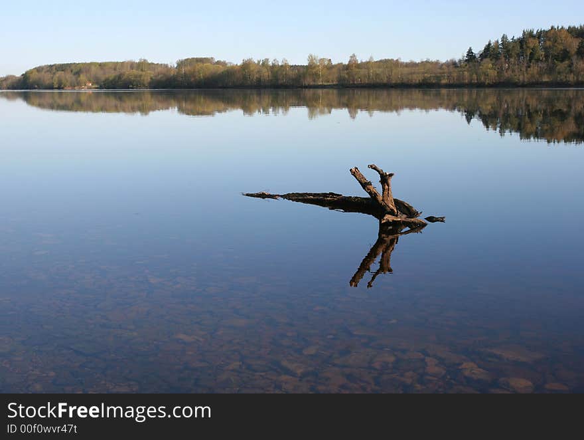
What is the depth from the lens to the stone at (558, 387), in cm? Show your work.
Opposite edges: (544, 387), (569, 387)
Real span across the view ≈ 28.6 cm
Apparent span = 569 - 544 = 25 px
Focal length ≈ 640 px
Depth = focal length × real span / apparent span = 640 × 28.6 / 25 = 732.2 cm
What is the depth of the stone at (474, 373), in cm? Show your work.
Opposite edges: (462, 373), (489, 374)
Real span across the view ≈ 33.2 cm
Apparent span = √((489 - 462)² + (374 - 373)²) = 27 px
Depth = focal length × real span / apparent span = 640 × 33.2 / 27 = 787.0 cm
